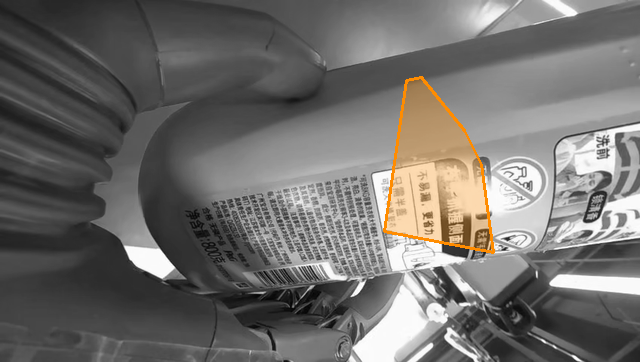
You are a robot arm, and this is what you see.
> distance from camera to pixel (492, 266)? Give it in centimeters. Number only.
110.9
